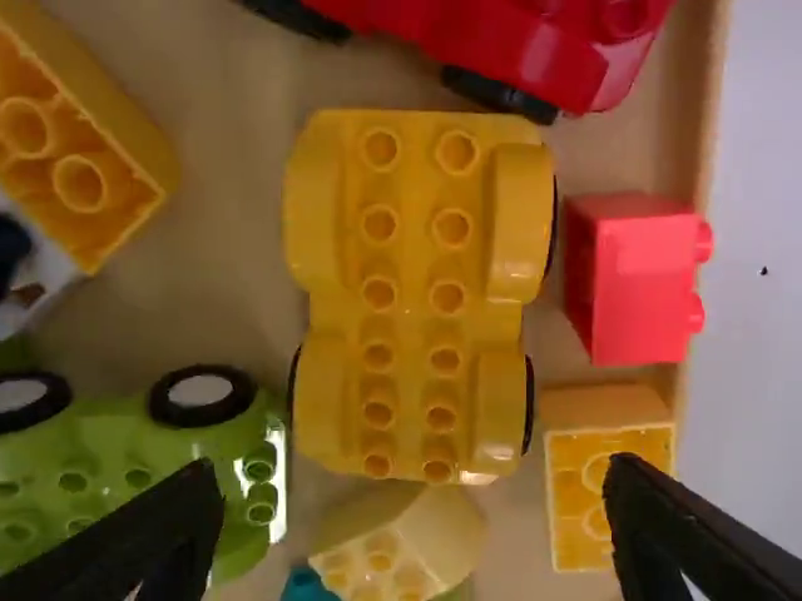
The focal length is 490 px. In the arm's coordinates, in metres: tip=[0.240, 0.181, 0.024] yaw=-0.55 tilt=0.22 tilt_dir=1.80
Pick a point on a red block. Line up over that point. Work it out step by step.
Red block: at (638, 279)
Going straight down, the gripper lands at: (429, 420)
Offset right in the image ≈ 0.042 m
Offset up in the image ≈ 0.036 m
Image right, in the arm's axes = (cos(yaw), sin(yaw)) = (cos(-0.55), sin(-0.55)) = (0.853, -0.523)
Image up, in the arm's axes = (-sin(yaw), cos(yaw)) = (0.523, 0.853)
Move = offset right × image right + offset up × image up = 0.042 × (0.853, -0.523) + 0.036 × (0.523, 0.853) = (0.055, 0.009) m
Target = tip + move = (0.240, 0.181) + (0.055, 0.009) = (0.295, 0.190) m
Length of the move = √(0.055² + 0.009²) = 0.056 m
Lined up to begin with (within 0.02 m)? 0.056 ≥ 0.02, so no
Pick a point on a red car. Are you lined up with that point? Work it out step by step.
Red car: at (552, 43)
Going straight down, the gripper lands at: (429, 420)
Offset right in the image ≈ 0.021 m
Offset up in the image ≈ 0.080 m
Image right, in the arm's axes = (cos(yaw), sin(yaw)) = (cos(-0.55), sin(-0.55)) = (0.853, -0.523)
Image up, in the arm's axes = (-sin(yaw), cos(yaw)) = (0.523, 0.853)
Move = offset right × image right + offset up × image up = 0.021 × (0.853, -0.523) + 0.080 × (0.523, 0.853) = (0.060, 0.057) m
Target = tip + move = (0.240, 0.181) + (0.060, 0.057) = (0.300, 0.238) m
Length of the move = √(0.060² + 0.057²) = 0.083 m
Lined up (within 0.02 m)? 0.083 ≥ 0.02, so no
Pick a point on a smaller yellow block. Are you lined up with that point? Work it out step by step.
Smaller yellow block: at (572, 483)
Going straight down, the gripper lands at: (429, 420)
Offset right in the image ≈ 0.038 m
Offset up in the image ≈ -0.025 m
Image right, in the arm's axes = (cos(yaw), sin(yaw)) = (cos(-0.55), sin(-0.55)) = (0.853, -0.523)
Image up, in the arm's axes = (-sin(yaw), cos(yaw)) = (0.523, 0.853)
Move = offset right × image right + offset up × image up = 0.038 × (0.853, -0.523) + (-0.025) × (0.523, 0.853) = (0.019, -0.041) m
Target = tip + move = (0.240, 0.181) + (0.019, -0.041) = (0.259, 0.140) m
Length of the move = √(0.019² + (-0.041)²) = 0.045 m
Lined up (within 0.02 m)? 0.045 ≥ 0.02, so no
